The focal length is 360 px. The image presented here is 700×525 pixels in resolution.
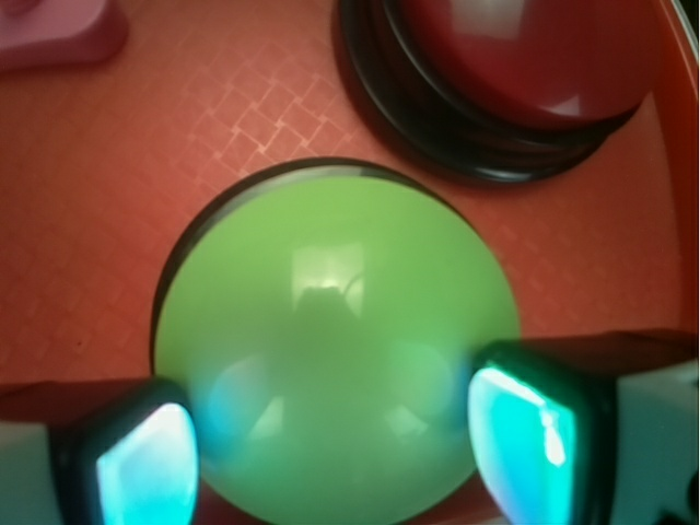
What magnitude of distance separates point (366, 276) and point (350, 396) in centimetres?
2.2

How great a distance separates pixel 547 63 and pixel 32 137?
126 mm

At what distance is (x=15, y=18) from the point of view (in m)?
0.076

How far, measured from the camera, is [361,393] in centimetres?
6.6

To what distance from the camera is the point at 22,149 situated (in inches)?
3.47

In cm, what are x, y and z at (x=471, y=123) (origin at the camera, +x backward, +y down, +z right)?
(-7.8, -3.2, 3.1)

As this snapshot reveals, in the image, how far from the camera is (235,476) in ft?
0.212

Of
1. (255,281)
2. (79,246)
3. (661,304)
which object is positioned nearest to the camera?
(255,281)

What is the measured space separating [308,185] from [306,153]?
36mm

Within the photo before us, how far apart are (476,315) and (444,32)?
0.183ft

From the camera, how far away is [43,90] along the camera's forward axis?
0.088 metres

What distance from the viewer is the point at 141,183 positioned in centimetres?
9.2

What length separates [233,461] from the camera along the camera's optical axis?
0.211 feet

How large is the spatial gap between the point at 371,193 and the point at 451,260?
2.0 centimetres

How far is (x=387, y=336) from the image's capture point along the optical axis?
0.066 metres

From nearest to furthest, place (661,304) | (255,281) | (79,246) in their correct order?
1. (255,281)
2. (79,246)
3. (661,304)

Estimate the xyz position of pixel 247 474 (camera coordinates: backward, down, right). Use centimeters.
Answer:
(-6.5, 3.8, -1.6)

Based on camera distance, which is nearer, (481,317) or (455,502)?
(481,317)

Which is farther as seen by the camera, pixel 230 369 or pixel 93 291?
pixel 93 291

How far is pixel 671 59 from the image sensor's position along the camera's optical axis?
0.103m

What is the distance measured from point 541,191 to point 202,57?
104 millimetres

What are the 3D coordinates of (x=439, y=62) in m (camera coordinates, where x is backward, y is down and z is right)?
(-0.073, -0.042, 0.022)
